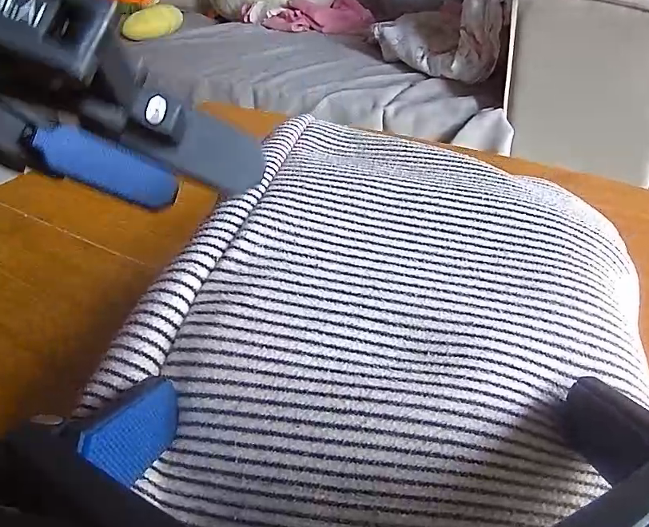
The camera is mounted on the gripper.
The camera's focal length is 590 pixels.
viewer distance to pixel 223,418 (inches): 5.6
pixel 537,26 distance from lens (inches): 28.1
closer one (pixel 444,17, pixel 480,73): pixel 480,73
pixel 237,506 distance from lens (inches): 5.1
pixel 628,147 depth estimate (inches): 27.9
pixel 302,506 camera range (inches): 5.1
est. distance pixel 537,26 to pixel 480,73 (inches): 6.4
